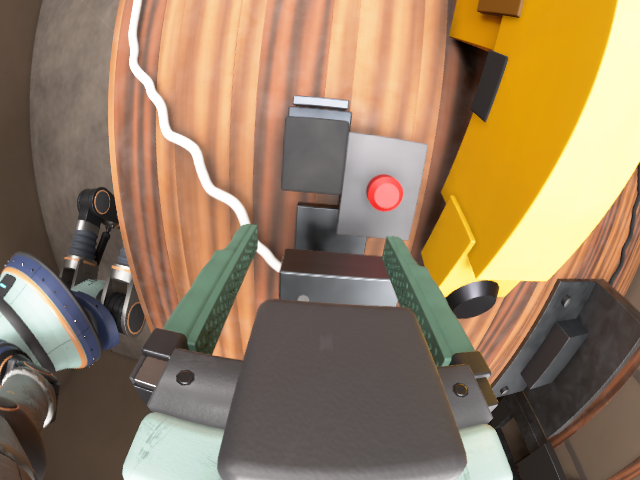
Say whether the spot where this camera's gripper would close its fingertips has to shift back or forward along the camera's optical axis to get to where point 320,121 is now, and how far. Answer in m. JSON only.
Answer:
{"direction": "back", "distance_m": 0.032}

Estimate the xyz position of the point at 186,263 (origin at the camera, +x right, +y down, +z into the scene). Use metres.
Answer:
(-0.222, 0.039, 0.406)

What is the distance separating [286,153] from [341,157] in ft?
0.102

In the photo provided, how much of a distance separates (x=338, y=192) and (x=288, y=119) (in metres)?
0.051

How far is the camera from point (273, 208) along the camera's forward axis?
14.40 inches

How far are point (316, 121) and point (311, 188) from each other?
39 millimetres

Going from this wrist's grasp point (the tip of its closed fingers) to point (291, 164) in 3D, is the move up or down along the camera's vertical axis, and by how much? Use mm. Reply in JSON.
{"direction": "up", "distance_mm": 44}

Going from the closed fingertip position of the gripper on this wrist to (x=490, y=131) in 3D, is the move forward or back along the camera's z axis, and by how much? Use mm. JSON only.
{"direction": "forward", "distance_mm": 27}

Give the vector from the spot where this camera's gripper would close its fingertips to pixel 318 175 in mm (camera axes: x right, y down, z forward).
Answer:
(-2, -38, -19)

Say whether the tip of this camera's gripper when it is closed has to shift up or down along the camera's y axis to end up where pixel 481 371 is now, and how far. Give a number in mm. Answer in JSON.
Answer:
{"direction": "down", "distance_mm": 41}

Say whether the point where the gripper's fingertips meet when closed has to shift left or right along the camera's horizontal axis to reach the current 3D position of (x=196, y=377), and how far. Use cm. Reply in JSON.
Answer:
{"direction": "left", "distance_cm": 3.0}

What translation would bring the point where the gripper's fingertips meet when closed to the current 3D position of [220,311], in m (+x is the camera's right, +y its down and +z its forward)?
(-0.040, 0.027, -0.071)

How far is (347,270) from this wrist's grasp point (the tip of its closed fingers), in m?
0.053

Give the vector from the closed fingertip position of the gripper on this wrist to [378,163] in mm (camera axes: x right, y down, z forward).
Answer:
(65, -88, 120)

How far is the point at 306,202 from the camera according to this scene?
0.361 metres

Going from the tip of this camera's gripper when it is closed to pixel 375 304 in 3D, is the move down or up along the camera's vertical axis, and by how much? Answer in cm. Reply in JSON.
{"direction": "down", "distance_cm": 5.2}

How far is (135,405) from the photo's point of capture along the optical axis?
134.1 centimetres

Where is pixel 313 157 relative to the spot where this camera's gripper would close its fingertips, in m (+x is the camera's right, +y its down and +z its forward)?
(-0.005, -0.048, -0.023)

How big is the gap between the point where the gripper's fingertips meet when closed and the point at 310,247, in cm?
20.4

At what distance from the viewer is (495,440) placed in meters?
0.038
